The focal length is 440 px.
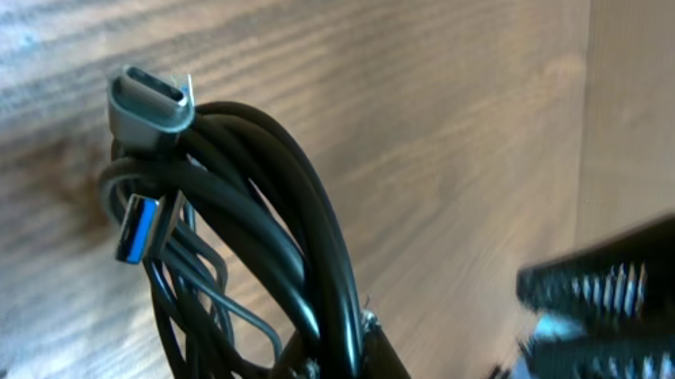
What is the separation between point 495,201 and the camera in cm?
49.5

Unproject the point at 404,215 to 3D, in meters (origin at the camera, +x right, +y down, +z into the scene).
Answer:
(0.053, 0.021, 0.347)

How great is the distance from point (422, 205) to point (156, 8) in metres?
0.25

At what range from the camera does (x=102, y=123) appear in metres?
0.17

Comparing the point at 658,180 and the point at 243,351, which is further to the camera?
the point at 658,180

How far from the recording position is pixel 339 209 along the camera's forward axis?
0.28m

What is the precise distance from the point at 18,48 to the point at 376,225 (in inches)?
9.06

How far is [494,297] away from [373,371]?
51.3 centimetres

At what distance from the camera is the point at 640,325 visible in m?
0.14

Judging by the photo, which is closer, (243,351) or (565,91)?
(243,351)

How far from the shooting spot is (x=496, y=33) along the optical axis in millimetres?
433

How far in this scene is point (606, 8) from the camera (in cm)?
70.6

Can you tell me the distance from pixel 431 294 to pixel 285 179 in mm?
341

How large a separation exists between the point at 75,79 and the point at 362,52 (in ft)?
0.56

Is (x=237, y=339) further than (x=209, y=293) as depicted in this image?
Yes

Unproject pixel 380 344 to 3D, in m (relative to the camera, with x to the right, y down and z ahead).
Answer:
(0.008, 0.028, 0.080)

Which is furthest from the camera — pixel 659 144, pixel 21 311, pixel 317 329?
pixel 659 144

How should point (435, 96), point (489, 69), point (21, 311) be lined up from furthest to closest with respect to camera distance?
point (489, 69)
point (435, 96)
point (21, 311)

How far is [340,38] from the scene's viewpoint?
26.2 cm

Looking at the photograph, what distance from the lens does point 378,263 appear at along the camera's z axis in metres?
0.33

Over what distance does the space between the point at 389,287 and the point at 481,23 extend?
255mm

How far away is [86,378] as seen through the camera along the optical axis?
17.7 cm

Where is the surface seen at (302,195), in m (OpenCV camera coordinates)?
(-0.007, 0.001, 0.090)
